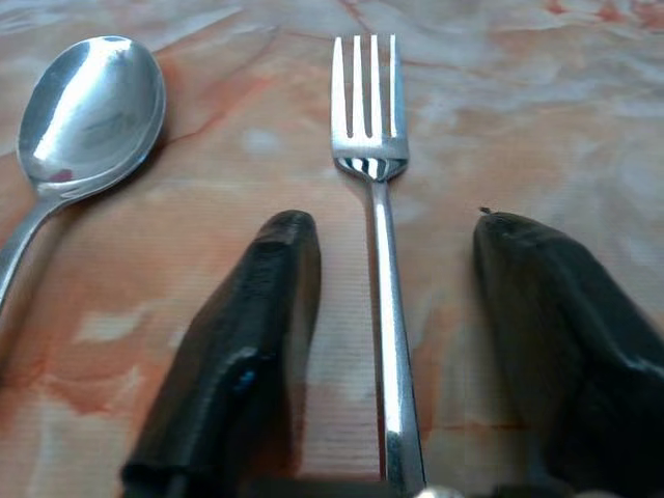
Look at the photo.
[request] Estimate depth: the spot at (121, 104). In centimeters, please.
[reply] 11.7
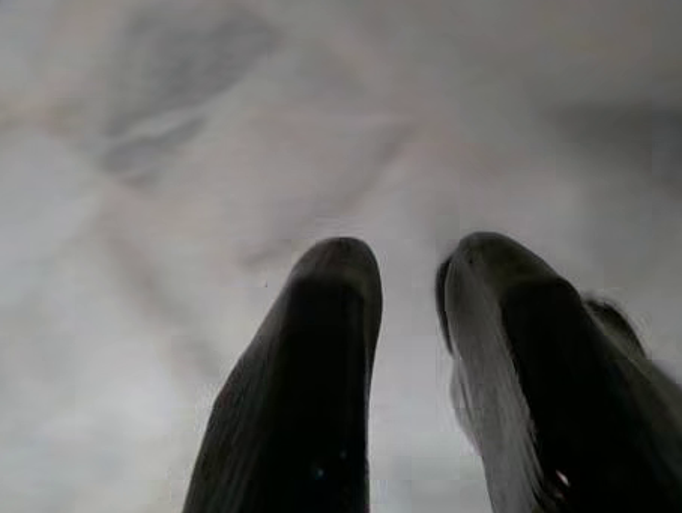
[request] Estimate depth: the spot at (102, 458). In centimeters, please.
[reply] 78.4
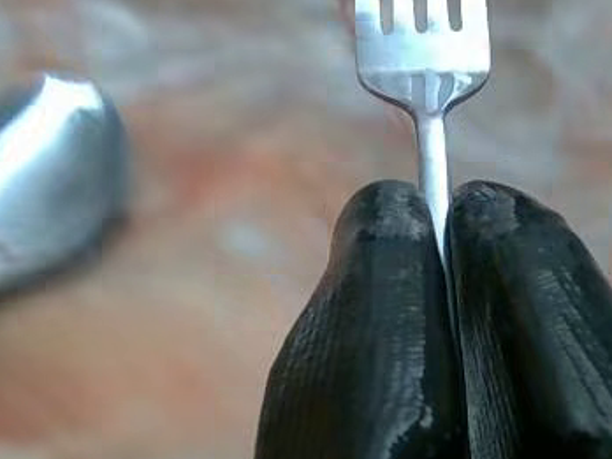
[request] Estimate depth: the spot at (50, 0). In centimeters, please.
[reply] 26.7
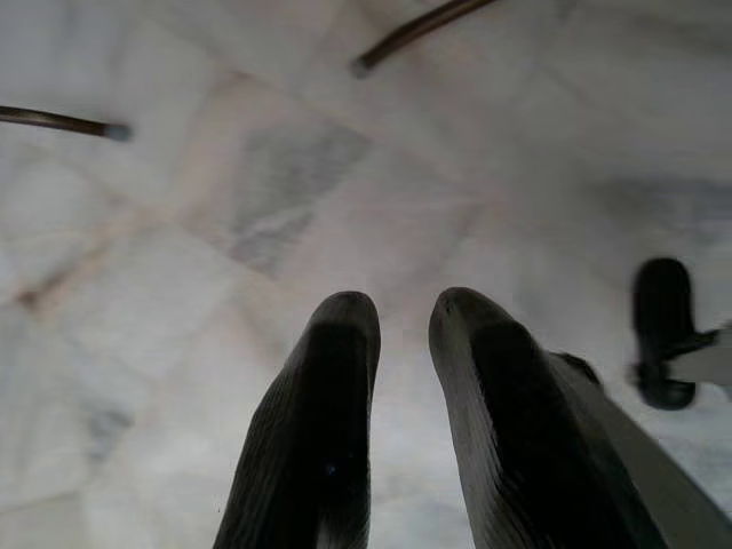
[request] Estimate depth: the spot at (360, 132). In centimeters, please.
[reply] 67.1
